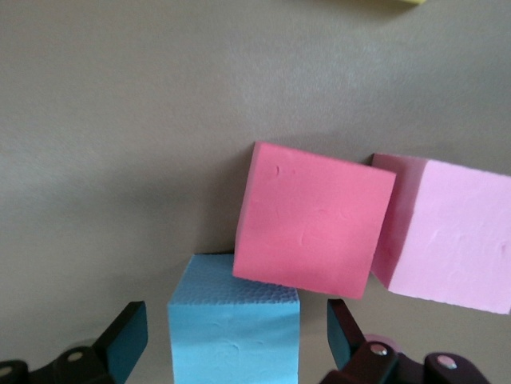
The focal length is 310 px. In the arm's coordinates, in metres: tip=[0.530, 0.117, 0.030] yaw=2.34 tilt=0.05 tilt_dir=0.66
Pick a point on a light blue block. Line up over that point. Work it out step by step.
Light blue block: pixel (233, 331)
Going straight down, the gripper lands at: (237, 305)
Gap right in the picture ≈ 0.001 m
Gap up in the picture ≈ 0.004 m
Picture right, in the arm's axes = (cos(yaw), sin(yaw)) = (cos(2.34), sin(2.34)) = (-0.696, 0.718)
Picture up, in the arm's axes = (-sin(yaw), cos(yaw)) = (-0.718, -0.696)
Move = gap right · picture right + gap up · picture up = 0.001 · (-0.696, 0.718) + 0.004 · (-0.718, -0.696) = (-0.004, -0.002) m
Goal = tip + move = (0.530, 0.117) + (-0.004, -0.002) = (0.526, 0.115) m
Distance to move = √((-0.004)² + (-0.002)²) = 0.004 m
Lined up already (within 0.02 m)? 0.004 < 0.02, so yes
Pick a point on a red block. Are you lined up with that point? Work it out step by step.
Red block: pixel (311, 218)
Going straight down, the gripper lands at: (237, 305)
Gap right in the picture ≈ 0.035 m
Gap up in the picture ≈ 0.053 m
Picture right, in the arm's axes = (cos(yaw), sin(yaw)) = (cos(2.34), sin(2.34)) = (-0.696, 0.718)
Picture up, in the arm's axes = (-sin(yaw), cos(yaw)) = (-0.718, -0.696)
Move = gap right · picture right + gap up · picture up = 0.035 · (-0.696, 0.718) + 0.053 · (-0.718, -0.696) = (-0.062, -0.012) m
Goal = tip + move = (0.530, 0.117) + (-0.062, -0.012) = (0.468, 0.105) m
Distance to move = √((-0.062)² + (-0.012)²) = 0.063 m
Lined up (within 0.02 m)? 0.063 ≥ 0.02, so no
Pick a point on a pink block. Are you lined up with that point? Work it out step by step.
Pink block: pixel (447, 232)
Going straight down, the gripper lands at: (237, 305)
Gap right in the picture ≈ 0.093 m
Gap up in the picture ≈ 0.046 m
Picture right, in the arm's axes = (cos(yaw), sin(yaw)) = (cos(2.34), sin(2.34)) = (-0.696, 0.718)
Picture up, in the arm's axes = (-sin(yaw), cos(yaw)) = (-0.718, -0.696)
Move = gap right · picture right + gap up · picture up = 0.093 · (-0.696, 0.718) + 0.046 · (-0.718, -0.696) = (-0.098, 0.035) m
Goal = tip + move = (0.530, 0.117) + (-0.098, 0.035) = (0.432, 0.152) m
Distance to move = √((-0.098)² + 0.035²) = 0.104 m
Lined up (within 0.02 m)? 0.104 ≥ 0.02, so no
